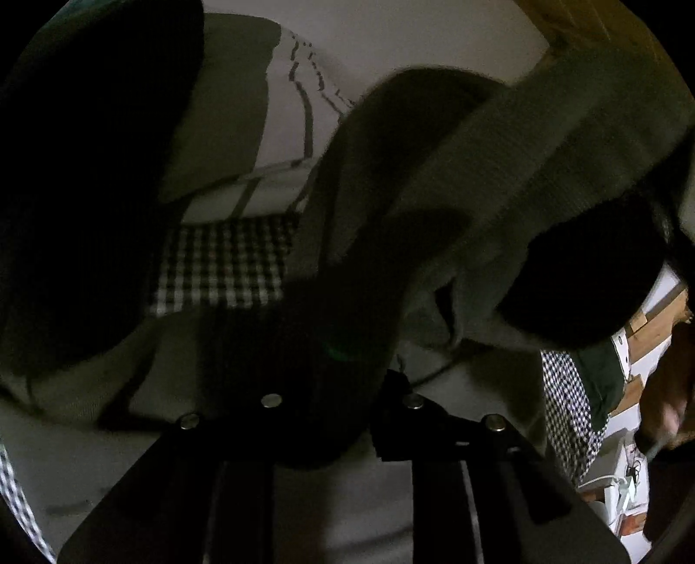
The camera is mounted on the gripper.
Point (223,109) appears at a camera distance of 0.197 m.
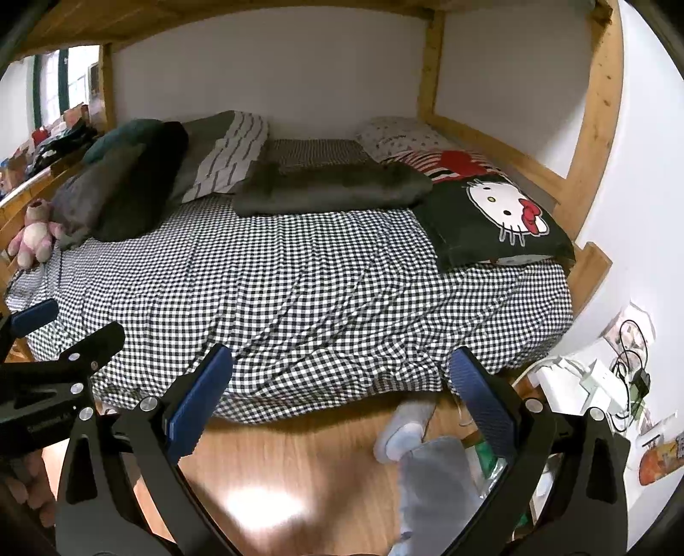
Point (349,123) appears at a camera distance of 1.345 m.
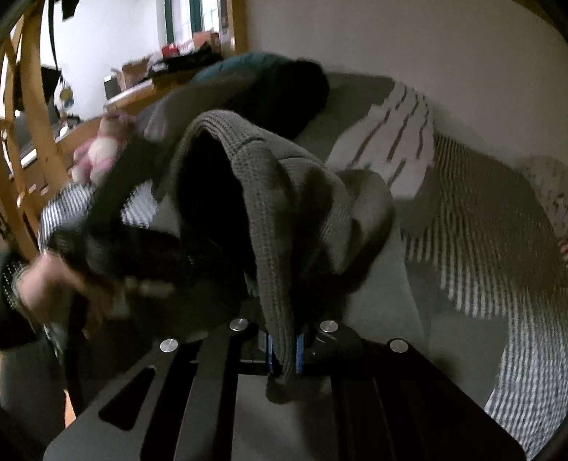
Point (424,165) appears at a camera distance of 0.352 m.
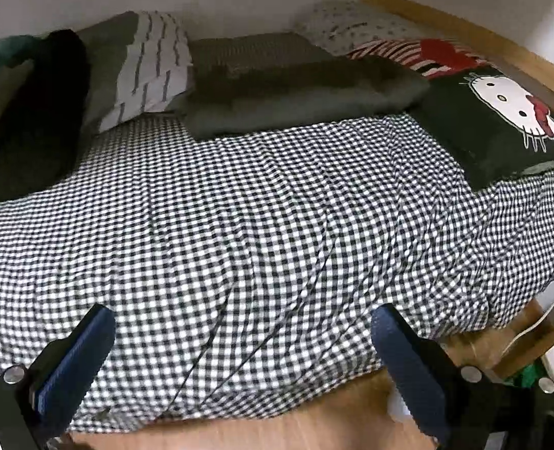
Point (191,31) appears at a camera distance of 1.180 m.
